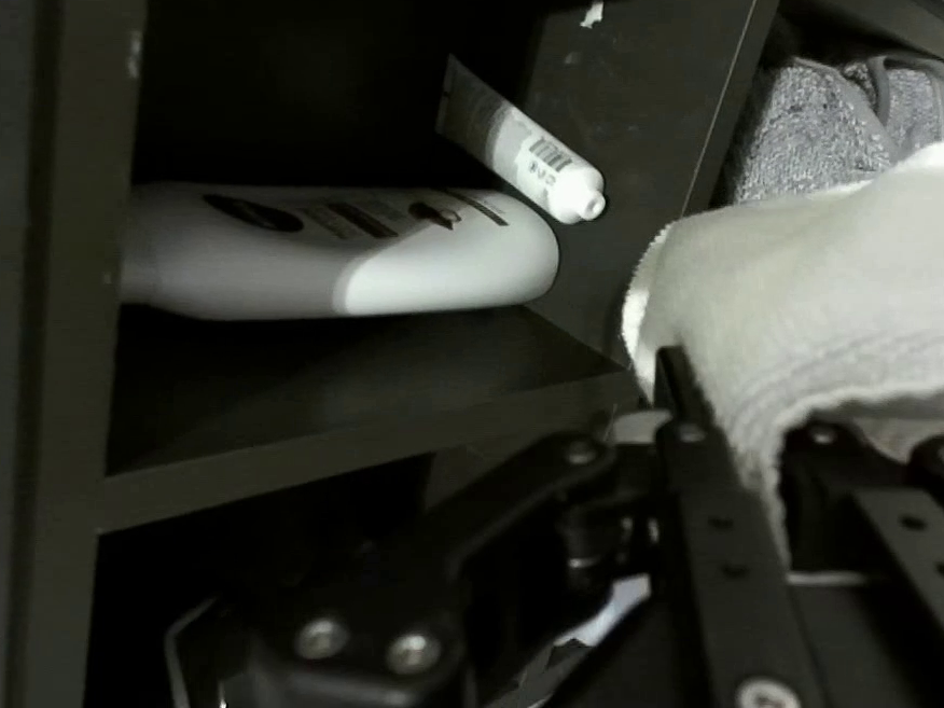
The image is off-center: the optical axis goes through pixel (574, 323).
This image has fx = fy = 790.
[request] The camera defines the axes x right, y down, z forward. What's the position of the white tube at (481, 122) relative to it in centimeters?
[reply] [-4.6, -10.2, 40.9]
